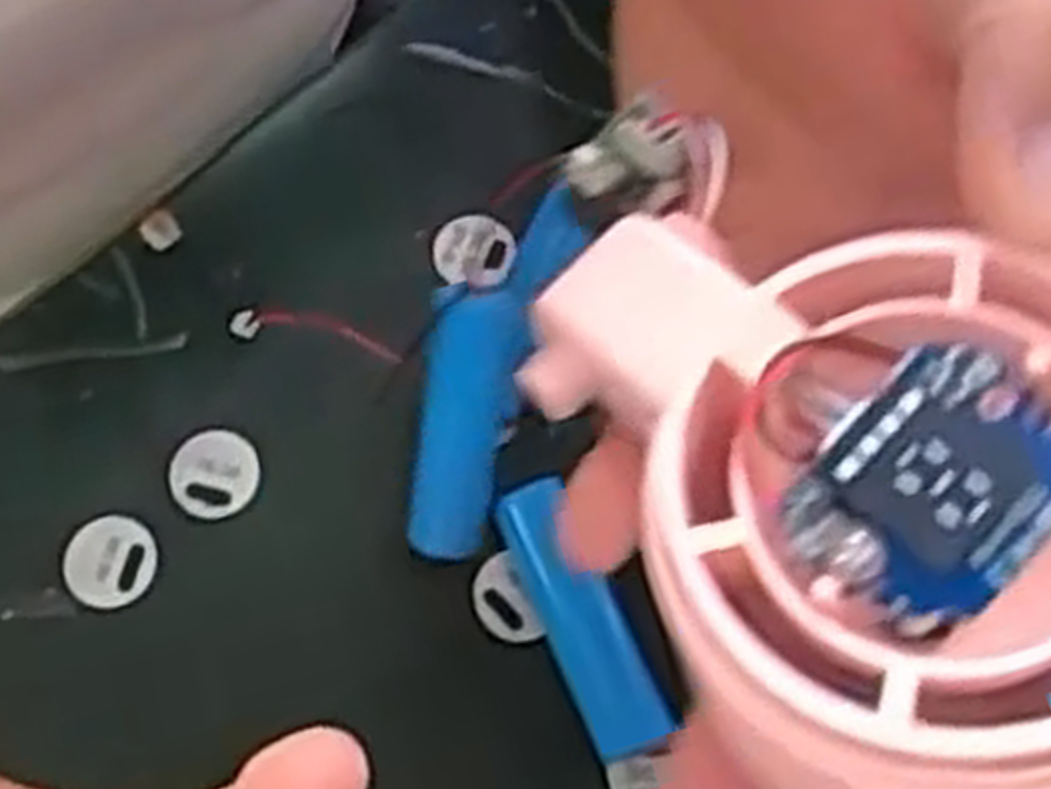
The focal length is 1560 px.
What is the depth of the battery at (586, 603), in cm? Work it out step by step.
Edge pixels: (513, 490), (646, 756)
Actual size ≈ 5.3 cm
Size in the image = √((646 − 513)² + (756 − 490)²) = 297 px
Depth = focal length × actual size ÷ size in the image = 1560 × 5.3 ÷ 297 = 27.8 cm
